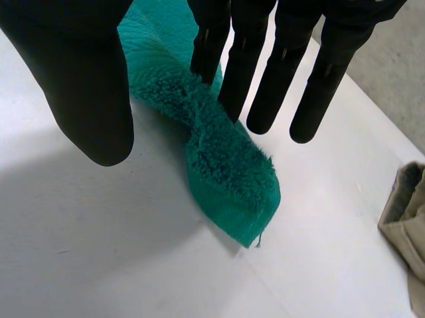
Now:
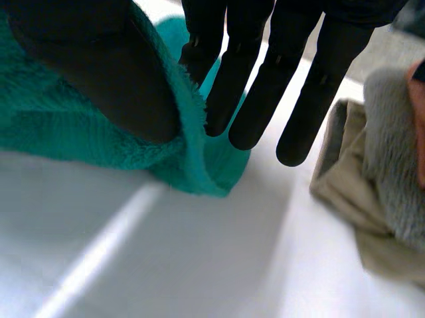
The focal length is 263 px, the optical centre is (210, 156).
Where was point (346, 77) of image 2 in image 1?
[410, 143]
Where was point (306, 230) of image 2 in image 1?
[373, 259]
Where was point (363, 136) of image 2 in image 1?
out of view
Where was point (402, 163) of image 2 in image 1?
out of view
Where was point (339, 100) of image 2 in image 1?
[414, 162]
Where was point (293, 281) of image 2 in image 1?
[360, 294]
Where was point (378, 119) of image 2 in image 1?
out of view
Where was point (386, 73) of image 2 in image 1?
out of view
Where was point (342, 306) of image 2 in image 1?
out of view
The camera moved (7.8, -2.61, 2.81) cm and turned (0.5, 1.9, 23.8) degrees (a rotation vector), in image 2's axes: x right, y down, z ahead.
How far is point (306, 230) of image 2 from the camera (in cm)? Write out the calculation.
Match in image 1: (373, 259)
Lens distortion: small
With the camera's turn undone = (373, 259) rotated by (-0.5, -1.9, -23.8) degrees = (389, 188)
Disparity in x = 389 − 306 = 83 px
Pixels from centre = 389 − 210 = 179 px
Depth = (focal length × move right − pixels from centre × move ahead) ÷ disparity = (263 × 7.8 − 179 × 2.81) ÷ 83 = (2051.4 − 502.99) ÷ 83 = 1548.41 ÷ 83 = 18.7 cm
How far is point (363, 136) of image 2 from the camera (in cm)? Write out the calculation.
Match in image 1: out of view, so can't triangulate
Estimated depth ≈ 24.3 cm
